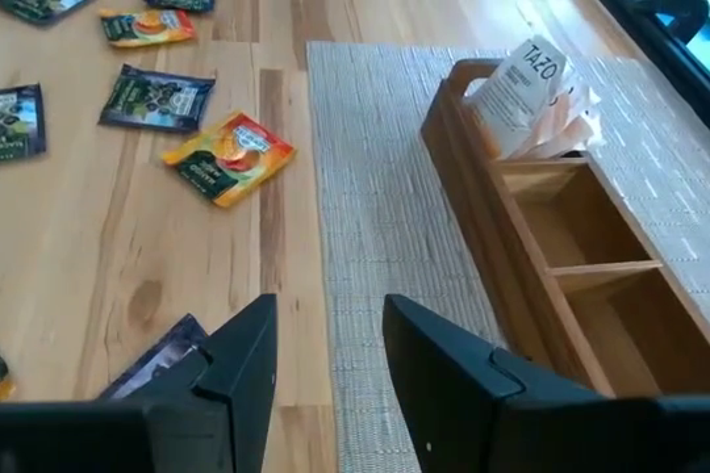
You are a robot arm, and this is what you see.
[request] How deep is the wooden tray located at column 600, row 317 relative to the fingertips, in the gripper's pointing direction?
[reply] 0.126 meters
[request] what's the side-to-side gap from the fingers to the wooden tray
[reply] 0.170 meters to the right
